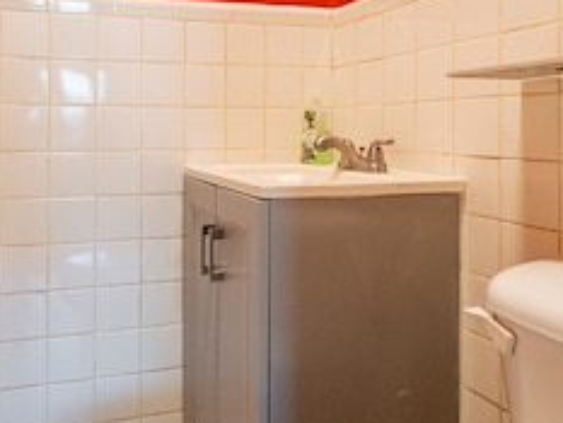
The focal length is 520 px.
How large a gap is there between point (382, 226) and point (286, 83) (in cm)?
62

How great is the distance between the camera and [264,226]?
1.02 m

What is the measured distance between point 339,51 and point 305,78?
13cm

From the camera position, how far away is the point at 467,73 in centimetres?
93

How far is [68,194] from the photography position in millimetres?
1326

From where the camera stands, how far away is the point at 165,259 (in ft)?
4.83

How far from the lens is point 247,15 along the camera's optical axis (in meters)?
1.47

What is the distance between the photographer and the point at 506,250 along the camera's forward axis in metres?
1.15

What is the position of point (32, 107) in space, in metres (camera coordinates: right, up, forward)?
(-0.67, 0.28, 1.25)

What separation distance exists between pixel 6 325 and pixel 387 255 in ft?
3.18

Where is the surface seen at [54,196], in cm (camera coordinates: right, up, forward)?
(-62, 5, 131)

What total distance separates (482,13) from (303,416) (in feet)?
2.92

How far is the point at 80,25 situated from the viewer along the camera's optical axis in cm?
127

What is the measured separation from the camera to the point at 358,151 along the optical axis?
1.38 metres

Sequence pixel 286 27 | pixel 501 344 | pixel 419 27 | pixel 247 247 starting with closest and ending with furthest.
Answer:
pixel 501 344
pixel 247 247
pixel 419 27
pixel 286 27

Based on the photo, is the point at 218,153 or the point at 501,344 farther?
the point at 218,153

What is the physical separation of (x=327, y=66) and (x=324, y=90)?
0.08 metres

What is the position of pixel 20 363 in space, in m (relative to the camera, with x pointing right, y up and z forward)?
(-0.70, -0.39, 1.34)

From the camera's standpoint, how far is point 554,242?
1070 millimetres

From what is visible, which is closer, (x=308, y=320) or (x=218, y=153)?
(x=308, y=320)

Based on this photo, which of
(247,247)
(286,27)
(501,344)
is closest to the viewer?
(501,344)

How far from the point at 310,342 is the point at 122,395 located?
673 millimetres
